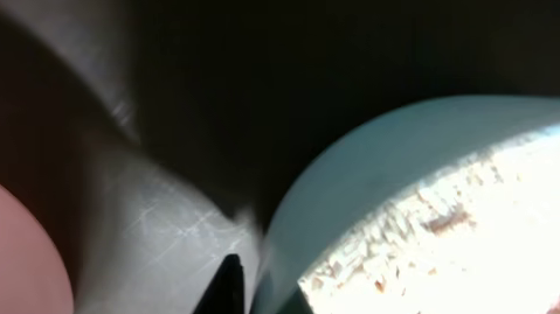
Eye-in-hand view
- How far apart are point (226, 109) and point (167, 277) in real space, point to point? In centimetres, please. Just the number.
= 5.7
- Give the depth of point (226, 109) relative to the camera. In centimetres, please. Just the number.
= 9.5
- Determine the distance from point (7, 270) to point (412, 197). In centimetres, please. Just the number.
= 9.9
